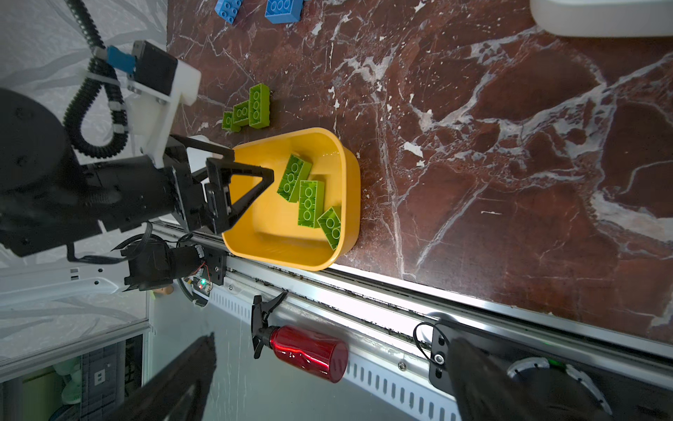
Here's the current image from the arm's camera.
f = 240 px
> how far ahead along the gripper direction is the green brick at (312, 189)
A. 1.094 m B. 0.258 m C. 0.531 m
B
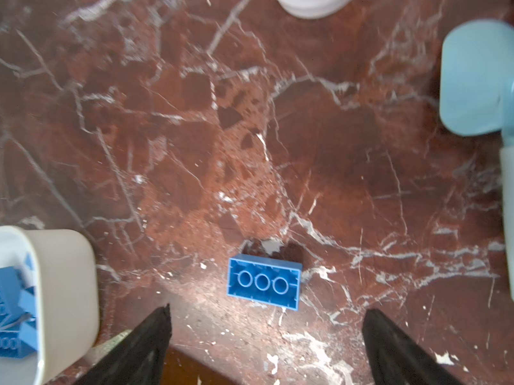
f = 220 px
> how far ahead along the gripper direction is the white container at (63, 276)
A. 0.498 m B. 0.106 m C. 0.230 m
B
